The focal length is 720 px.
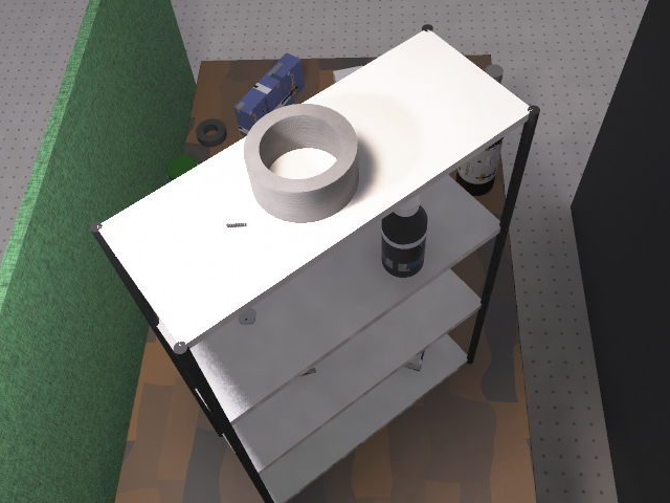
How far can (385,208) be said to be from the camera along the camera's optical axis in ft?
2.194

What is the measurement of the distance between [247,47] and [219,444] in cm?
176.6

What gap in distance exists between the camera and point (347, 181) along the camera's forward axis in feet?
2.120

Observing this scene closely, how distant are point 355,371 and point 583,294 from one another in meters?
1.173

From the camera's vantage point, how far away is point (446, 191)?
36.54 inches

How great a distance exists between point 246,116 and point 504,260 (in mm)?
599

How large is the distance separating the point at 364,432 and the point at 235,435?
16.79 inches

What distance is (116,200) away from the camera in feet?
4.108

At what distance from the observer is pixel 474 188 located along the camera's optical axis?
141.6 centimetres

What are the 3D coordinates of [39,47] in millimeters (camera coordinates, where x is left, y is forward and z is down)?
(1116, 2669, -768)

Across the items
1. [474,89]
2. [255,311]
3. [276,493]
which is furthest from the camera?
[276,493]

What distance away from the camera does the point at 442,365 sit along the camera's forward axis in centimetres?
123.9

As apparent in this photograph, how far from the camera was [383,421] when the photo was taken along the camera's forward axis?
3.911 ft

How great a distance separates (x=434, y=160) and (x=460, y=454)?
640mm

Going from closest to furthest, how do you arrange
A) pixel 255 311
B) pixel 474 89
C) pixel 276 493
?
pixel 474 89 < pixel 255 311 < pixel 276 493

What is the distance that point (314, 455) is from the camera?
116.9 cm

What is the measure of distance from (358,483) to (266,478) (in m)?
0.149

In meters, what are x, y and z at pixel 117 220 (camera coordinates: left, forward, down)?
(0.208, 0.679, -0.030)

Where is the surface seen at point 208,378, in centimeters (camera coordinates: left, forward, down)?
(14.3, 80.9, 14.4)

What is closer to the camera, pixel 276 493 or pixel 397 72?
pixel 397 72

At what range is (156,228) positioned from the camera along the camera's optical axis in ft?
2.202

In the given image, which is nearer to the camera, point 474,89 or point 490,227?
point 474,89

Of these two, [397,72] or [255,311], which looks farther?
[255,311]
